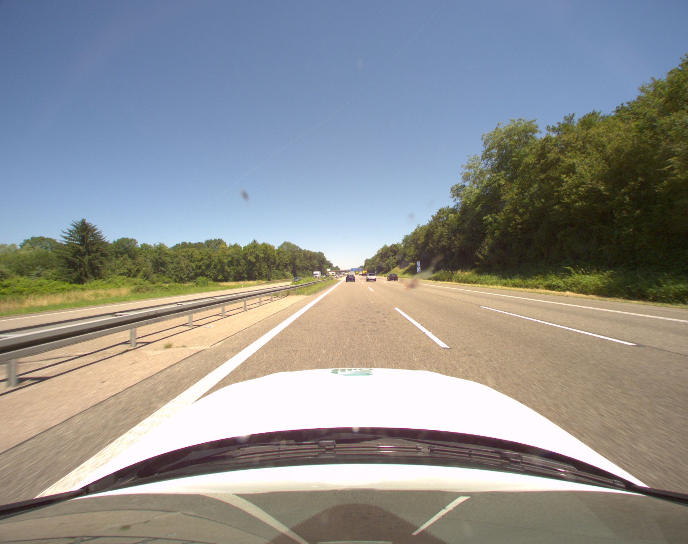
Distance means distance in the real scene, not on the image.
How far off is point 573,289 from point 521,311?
1141cm

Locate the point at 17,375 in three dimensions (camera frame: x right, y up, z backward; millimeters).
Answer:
(-4881, -1528, -3797)

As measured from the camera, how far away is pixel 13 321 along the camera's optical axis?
1375 cm

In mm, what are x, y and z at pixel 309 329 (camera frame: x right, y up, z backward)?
(-1078, -1610, -7073)

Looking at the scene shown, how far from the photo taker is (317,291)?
2304cm

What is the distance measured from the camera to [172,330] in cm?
734

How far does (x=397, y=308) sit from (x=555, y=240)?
70.3 ft

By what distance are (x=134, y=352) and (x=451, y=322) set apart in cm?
786

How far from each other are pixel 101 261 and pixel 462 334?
264ft

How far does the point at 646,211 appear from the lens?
51.6 ft

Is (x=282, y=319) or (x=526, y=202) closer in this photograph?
(x=282, y=319)

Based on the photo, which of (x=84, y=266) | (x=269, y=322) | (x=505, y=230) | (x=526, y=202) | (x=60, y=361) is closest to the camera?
(x=60, y=361)

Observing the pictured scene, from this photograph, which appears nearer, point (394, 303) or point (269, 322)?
point (269, 322)

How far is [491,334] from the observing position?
6206 mm

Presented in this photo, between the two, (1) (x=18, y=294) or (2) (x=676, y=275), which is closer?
(2) (x=676, y=275)

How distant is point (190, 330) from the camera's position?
734 cm

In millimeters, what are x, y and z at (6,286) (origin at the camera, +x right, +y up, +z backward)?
(-51737, -2387, -38899)

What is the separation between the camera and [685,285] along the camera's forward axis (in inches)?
466

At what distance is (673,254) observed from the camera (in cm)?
1453

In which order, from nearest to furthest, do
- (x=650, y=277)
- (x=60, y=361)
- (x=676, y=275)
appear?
(x=60, y=361)
(x=676, y=275)
(x=650, y=277)

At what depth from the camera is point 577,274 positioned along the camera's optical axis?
57.7ft

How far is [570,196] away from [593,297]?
33.5 ft

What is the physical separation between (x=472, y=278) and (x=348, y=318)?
27.0m
